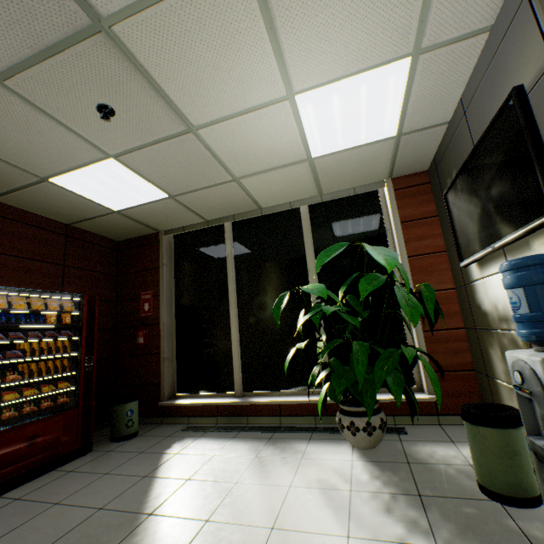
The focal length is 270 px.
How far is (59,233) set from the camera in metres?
4.28

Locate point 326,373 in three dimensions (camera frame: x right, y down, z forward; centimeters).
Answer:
(63, 116, 311)

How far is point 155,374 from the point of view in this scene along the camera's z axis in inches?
181

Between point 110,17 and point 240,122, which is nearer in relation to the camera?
point 110,17

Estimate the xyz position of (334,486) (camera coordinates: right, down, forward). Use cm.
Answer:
(52, 177, 225)

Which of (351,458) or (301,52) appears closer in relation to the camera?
(301,52)

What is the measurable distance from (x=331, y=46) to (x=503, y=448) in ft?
10.2

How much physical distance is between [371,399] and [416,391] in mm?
1241

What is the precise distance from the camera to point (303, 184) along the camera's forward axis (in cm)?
390

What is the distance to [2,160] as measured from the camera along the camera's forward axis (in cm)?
285

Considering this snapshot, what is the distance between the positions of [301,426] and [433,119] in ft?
13.1

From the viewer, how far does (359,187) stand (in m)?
4.10

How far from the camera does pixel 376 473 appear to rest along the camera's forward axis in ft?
7.79

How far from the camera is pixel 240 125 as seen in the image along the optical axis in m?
2.67

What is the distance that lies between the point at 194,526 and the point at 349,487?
122 cm

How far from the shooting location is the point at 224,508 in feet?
6.89

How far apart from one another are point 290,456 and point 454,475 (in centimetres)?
146

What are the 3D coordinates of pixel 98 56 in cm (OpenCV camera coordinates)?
(-122, -151, 191)

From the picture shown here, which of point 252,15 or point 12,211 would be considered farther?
point 12,211

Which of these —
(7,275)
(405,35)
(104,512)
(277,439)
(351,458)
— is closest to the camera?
(405,35)

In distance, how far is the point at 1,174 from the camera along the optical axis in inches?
120

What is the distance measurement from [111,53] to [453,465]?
4.24m

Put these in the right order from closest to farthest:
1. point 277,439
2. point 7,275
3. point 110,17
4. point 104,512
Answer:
1. point 110,17
2. point 104,512
3. point 277,439
4. point 7,275
